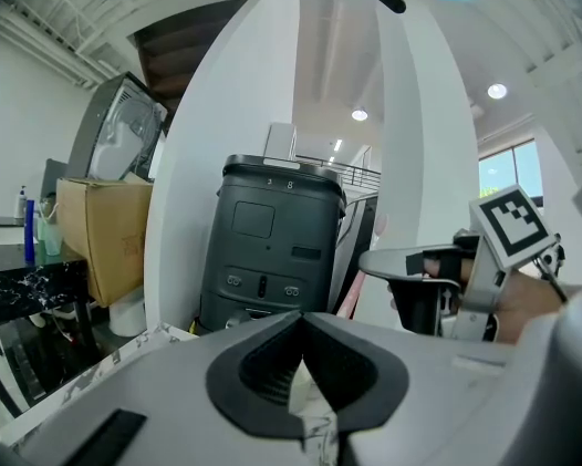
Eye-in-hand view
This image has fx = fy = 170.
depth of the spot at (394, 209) Around 41.2 cm.
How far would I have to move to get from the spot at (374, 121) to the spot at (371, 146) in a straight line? Around 101.4 cm.
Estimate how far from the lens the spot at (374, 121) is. Around 482.8 cm.
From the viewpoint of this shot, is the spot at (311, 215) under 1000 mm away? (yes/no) Yes.
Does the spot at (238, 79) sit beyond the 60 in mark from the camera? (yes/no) No.
